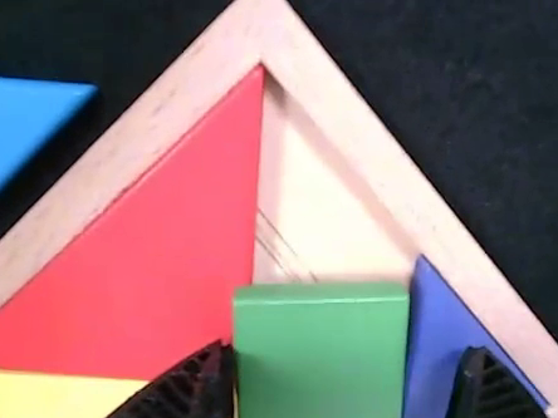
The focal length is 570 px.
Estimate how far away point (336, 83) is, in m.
0.112
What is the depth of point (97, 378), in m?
0.135
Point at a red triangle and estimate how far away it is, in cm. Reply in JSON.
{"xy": [137, 294], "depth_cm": 12.6}
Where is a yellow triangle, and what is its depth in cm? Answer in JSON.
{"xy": [50, 412], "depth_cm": 13.9}
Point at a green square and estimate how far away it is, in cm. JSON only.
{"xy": [322, 347], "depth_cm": 12.4}
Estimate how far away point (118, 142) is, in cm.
11.5
